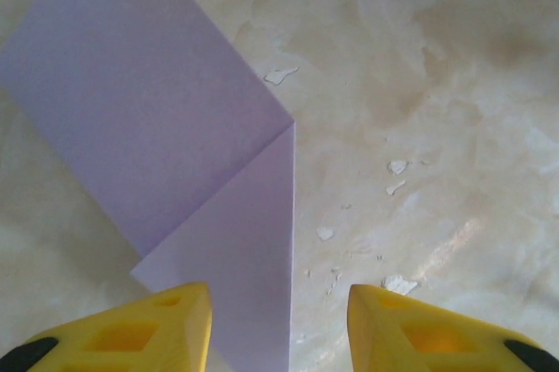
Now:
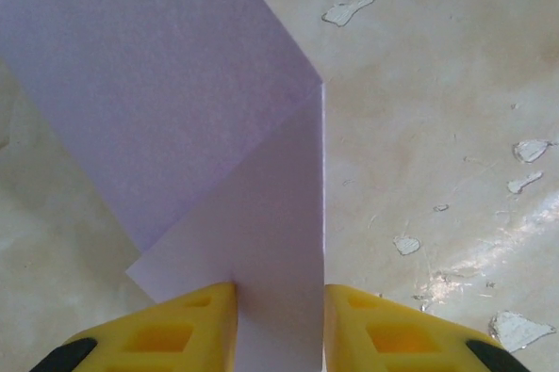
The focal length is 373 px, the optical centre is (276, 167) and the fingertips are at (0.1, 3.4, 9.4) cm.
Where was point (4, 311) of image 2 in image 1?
out of view
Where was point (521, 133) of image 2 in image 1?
[392, 156]
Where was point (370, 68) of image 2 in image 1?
[297, 113]
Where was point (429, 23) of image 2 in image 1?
[333, 85]
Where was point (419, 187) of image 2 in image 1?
[332, 193]
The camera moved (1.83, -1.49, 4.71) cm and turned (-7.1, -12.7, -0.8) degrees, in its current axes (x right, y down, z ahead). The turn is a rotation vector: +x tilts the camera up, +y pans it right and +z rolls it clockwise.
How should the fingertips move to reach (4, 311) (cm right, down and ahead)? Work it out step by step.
Same point in image 1: out of view, so can't triangulate
Estimated depth ≈ 15.0 cm
Right of the camera ≈ -11.1 cm
Down from the camera ≈ 5.9 cm
From the fingertips = (right, down, depth) − fingertips = (-11.1, 5.9, 15.0) − (0.1, 3.4, 9.4) = (-11.2, 2.5, 5.6) cm
Between the fingers? no
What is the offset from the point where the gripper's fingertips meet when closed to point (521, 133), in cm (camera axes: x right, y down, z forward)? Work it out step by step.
Same point in image 1: (392, 156)
Lens distortion: small, but the shift is too small to rely on once the turn is undone
Estimated depth ≈ 11.2 cm
Right of the camera = (x − centre x) × depth / focal length = (521 − 276) × 11.2 / 373 = 7.4 cm
Down from the camera = (y − centre y) × depth / focal length = (133 − 167) × 11.2 / 373 = -1.0 cm
From the fingertips = (right, down, depth) − fingertips = (7.4, -1.0, 11.2) − (0.1, 3.4, 9.4) = (7.3, -4.4, 1.8) cm
Between the fingers? no
